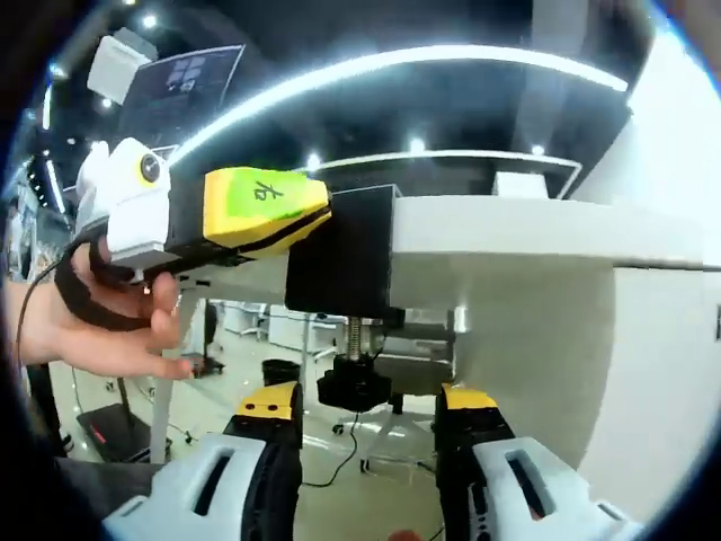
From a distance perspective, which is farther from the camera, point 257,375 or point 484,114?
point 484,114

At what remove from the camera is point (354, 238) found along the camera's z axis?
0.308 feet

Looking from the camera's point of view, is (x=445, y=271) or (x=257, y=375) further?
(x=257, y=375)

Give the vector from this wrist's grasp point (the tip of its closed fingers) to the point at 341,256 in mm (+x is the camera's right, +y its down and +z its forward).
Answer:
(-23, -61, -33)

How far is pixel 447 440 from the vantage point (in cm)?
6.2

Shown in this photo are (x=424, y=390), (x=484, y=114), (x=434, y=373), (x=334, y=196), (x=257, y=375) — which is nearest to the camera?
(x=334, y=196)

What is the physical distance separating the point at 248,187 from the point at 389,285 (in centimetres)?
6.4

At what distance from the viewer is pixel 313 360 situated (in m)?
2.19

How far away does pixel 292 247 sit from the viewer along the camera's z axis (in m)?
0.10

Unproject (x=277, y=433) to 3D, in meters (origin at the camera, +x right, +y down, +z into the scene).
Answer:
(-0.031, 0.053, 0.060)

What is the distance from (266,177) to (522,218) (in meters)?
0.10

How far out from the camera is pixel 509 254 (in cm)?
7.9

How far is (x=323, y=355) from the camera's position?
2.19m

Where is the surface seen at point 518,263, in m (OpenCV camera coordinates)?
(0.060, -0.003, 0.083)

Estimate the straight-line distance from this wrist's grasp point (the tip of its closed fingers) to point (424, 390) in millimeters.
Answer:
817

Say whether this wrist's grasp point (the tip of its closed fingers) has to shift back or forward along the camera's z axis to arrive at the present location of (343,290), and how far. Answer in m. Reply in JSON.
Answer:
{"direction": "back", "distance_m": 0.035}

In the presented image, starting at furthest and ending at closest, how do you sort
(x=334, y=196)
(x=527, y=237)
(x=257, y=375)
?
1. (x=257, y=375)
2. (x=334, y=196)
3. (x=527, y=237)

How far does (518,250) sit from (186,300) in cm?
71.3

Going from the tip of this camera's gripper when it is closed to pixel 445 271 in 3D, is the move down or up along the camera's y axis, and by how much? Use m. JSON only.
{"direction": "up", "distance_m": 0.056}

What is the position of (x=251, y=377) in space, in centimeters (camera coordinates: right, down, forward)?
(-95.4, 83.9, 158.1)

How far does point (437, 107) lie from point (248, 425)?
2948mm

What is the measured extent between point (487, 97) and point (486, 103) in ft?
0.27

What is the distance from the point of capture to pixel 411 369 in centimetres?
101.0

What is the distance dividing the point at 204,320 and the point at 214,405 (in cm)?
74.7

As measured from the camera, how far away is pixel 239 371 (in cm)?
162.7

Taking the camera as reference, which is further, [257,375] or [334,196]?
[257,375]

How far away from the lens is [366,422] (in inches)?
42.21
